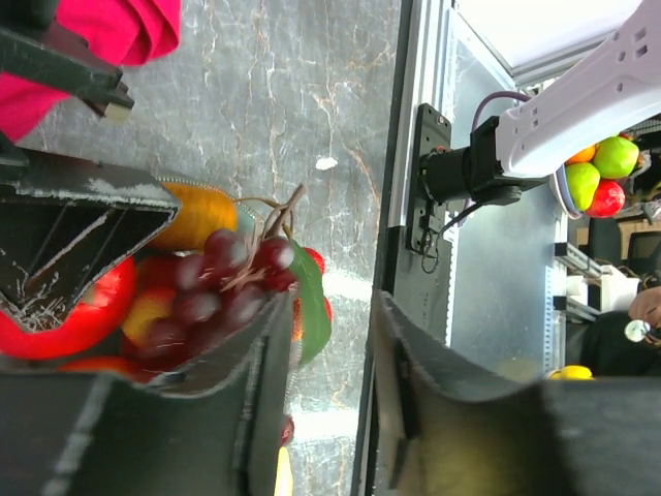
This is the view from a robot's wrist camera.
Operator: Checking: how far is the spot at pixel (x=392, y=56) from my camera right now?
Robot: approximately 50.6 cm
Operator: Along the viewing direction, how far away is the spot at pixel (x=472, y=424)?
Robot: approximately 4.6 cm
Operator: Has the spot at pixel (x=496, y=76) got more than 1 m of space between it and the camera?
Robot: no
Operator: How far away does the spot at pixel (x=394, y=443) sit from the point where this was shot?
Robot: approximately 10.0 cm
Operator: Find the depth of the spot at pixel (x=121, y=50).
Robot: approximately 26.5 cm
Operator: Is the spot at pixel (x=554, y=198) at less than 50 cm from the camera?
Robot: no
